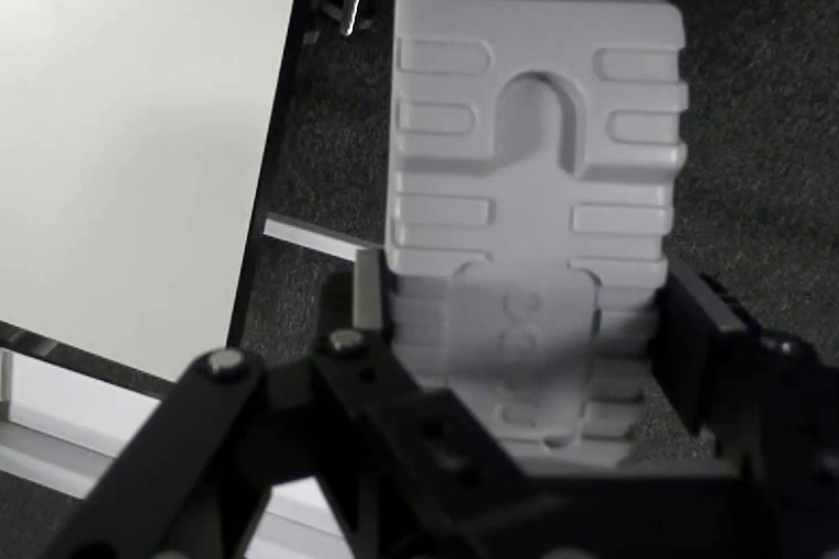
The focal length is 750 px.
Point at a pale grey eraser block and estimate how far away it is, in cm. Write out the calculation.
Position in the image: (534, 217)
Endpoints: (385, 220), (667, 233)
Size in the image = √((667 - 385)² + (233 - 220)²) = 282 px
Physical size ≈ 5.5 cm
Distance = focal length · physical size / size in the image = 750 · 5.5 / 282 = 14.6 cm
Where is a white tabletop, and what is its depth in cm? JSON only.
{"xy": [118, 85], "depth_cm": 37.7}
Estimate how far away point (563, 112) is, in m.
0.145
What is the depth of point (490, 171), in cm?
14.6
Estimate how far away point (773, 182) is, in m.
1.039
